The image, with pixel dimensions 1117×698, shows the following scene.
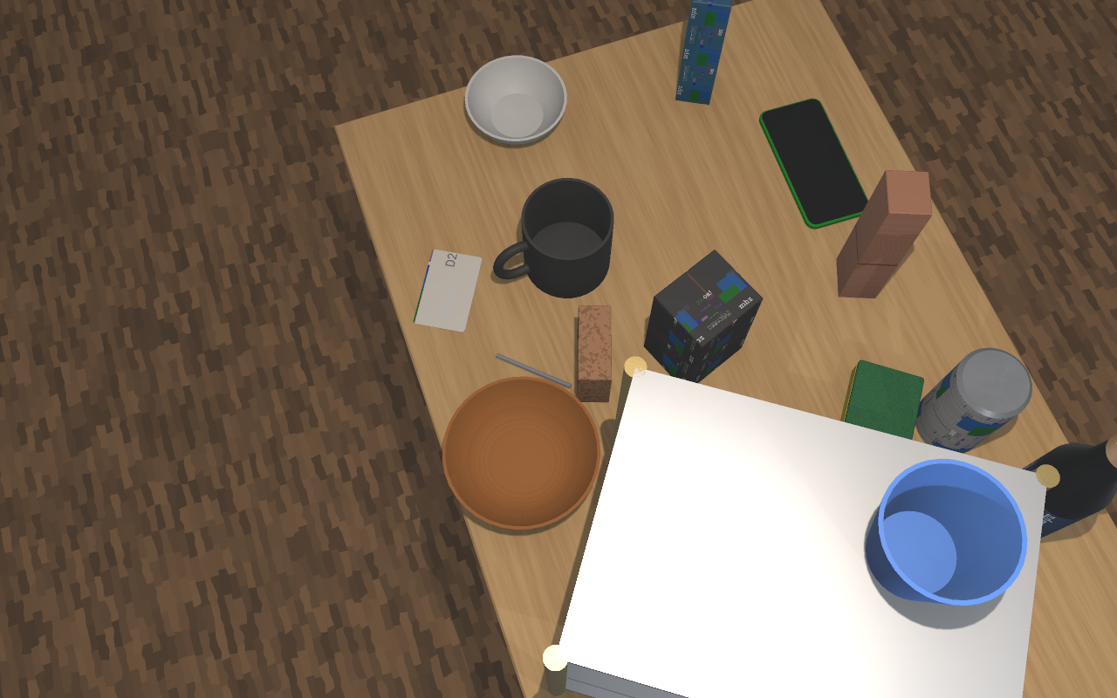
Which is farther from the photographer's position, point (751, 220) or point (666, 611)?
point (751, 220)

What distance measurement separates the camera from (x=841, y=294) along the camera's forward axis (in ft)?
3.499

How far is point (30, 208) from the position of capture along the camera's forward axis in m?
1.978

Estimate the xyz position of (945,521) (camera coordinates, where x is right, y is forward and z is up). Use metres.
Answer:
(0.257, 0.692, -0.114)

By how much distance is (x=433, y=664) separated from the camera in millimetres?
1674

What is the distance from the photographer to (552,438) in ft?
3.326

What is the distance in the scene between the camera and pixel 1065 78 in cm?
208.4

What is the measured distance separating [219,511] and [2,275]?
63.4 cm

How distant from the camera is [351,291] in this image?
6.281ft

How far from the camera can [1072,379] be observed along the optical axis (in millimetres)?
1850

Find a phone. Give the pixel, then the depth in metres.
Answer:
(813, 163), 1.122 metres

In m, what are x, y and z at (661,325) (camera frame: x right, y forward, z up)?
(0.096, 0.970, 0.022)

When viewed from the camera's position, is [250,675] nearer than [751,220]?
No

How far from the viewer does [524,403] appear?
101.5 cm

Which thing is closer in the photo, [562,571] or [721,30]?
[562,571]

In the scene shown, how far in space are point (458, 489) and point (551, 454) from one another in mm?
99

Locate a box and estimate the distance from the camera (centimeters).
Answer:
(701,318), 93.0 centimeters

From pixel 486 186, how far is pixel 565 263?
17.7 centimetres

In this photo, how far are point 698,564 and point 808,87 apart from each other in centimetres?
67.2
